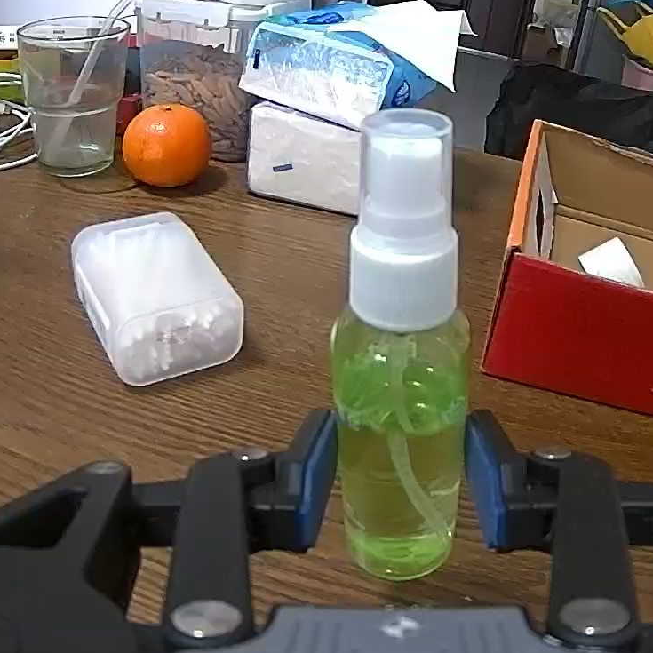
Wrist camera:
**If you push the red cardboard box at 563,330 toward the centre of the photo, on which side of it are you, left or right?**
right

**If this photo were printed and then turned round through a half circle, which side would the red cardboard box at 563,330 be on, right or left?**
left

